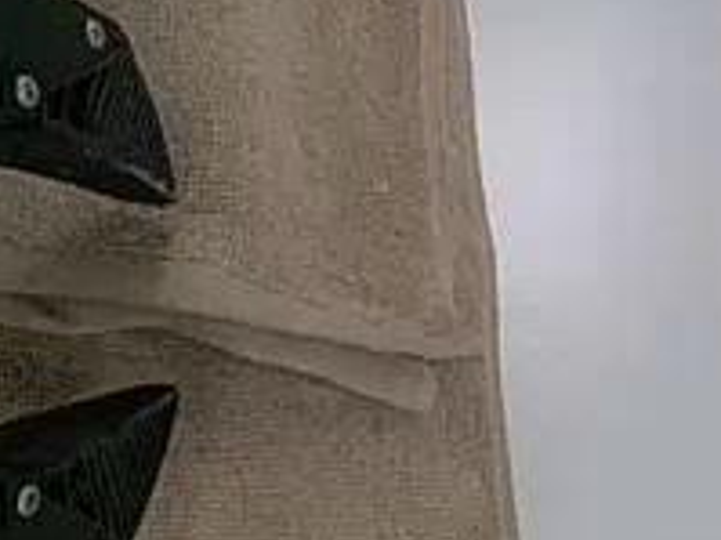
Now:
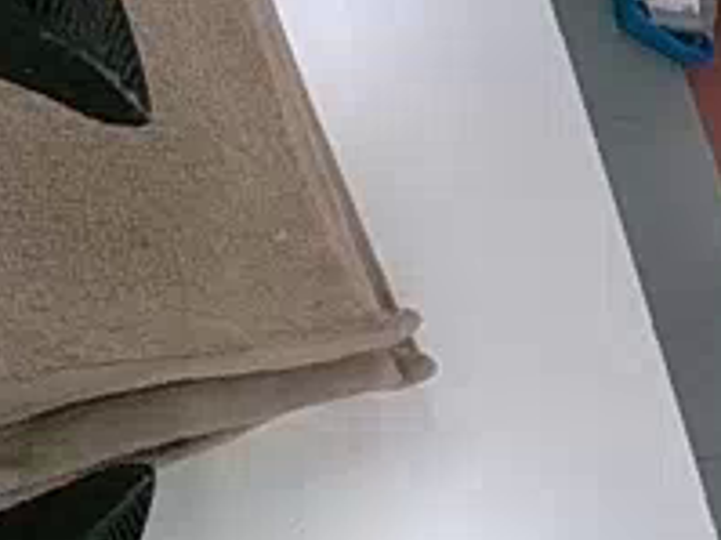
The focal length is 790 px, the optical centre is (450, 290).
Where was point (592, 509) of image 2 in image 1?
out of view
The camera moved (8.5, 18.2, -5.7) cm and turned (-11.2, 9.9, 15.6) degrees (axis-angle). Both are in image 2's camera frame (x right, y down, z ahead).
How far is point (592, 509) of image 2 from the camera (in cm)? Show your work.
Match in image 1: out of view, so can't triangulate
Depth by eye ~ 35.8 cm
